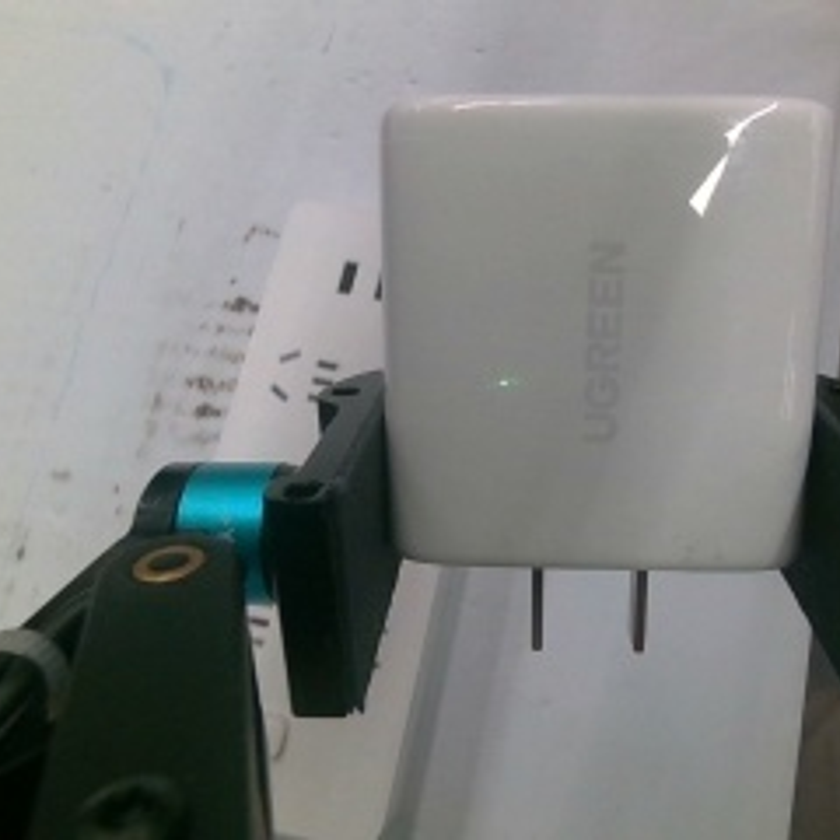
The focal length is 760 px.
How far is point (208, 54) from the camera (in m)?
0.336
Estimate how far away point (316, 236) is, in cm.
27.7
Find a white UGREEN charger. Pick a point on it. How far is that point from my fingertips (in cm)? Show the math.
Where the fingertips would meet: at (586, 463), depth: about 11.2 cm
White UGREEN charger: at (607, 222), depth: about 8.9 cm
Ahead = object depth - fingertip depth = 8.9 - 11.2 = -2.3 cm
Right of the fingertips: about 0.0 cm
Down from the fingertips: about -3.0 cm
Distance = sqrt(ahead^2 + right^2 + down^2) = sqrt((-2.3)^2 + 0.0^2 + (-3.0)^2) = 3.8 cm
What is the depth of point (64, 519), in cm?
28.2
